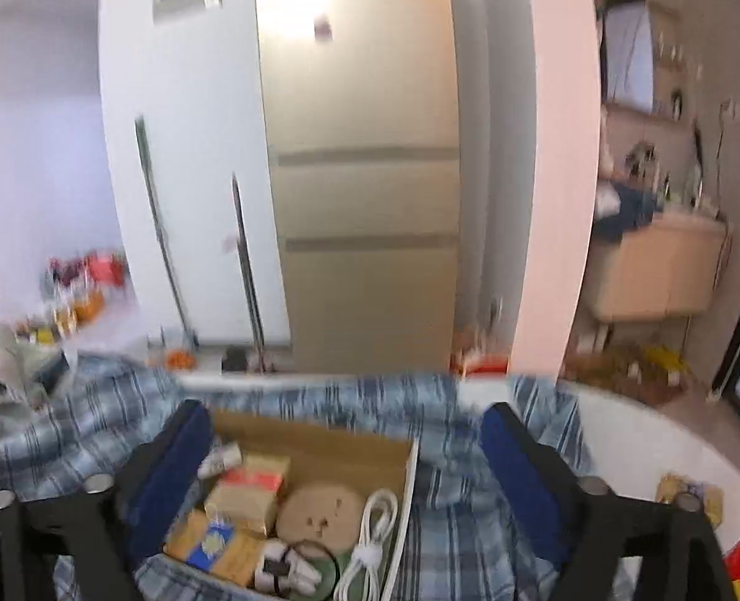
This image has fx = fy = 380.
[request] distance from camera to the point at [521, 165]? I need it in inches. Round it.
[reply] 46 inches
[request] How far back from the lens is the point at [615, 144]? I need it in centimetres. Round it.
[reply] 137 centimetres
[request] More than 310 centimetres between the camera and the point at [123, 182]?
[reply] nope
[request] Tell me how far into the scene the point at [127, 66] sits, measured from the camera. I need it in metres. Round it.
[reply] 1.21 metres
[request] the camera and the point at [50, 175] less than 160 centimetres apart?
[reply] nope
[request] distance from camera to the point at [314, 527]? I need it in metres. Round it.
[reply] 0.28 metres
